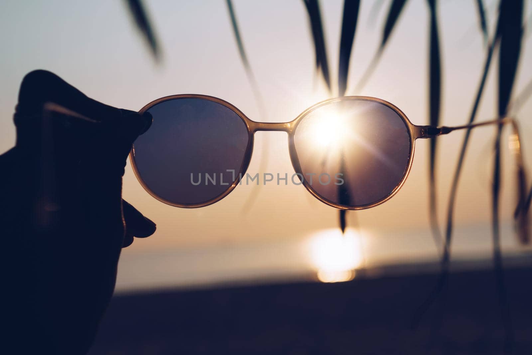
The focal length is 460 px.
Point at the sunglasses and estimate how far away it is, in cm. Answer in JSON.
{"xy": [316, 136], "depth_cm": 22.5}
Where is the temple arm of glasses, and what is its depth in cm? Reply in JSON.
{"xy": [518, 165], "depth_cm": 19.4}
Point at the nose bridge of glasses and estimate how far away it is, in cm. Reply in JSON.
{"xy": [271, 126], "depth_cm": 22.5}
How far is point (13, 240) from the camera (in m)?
0.139
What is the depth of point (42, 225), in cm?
14.0
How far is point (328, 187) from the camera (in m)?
0.219
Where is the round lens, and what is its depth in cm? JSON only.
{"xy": [353, 151], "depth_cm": 22.3}
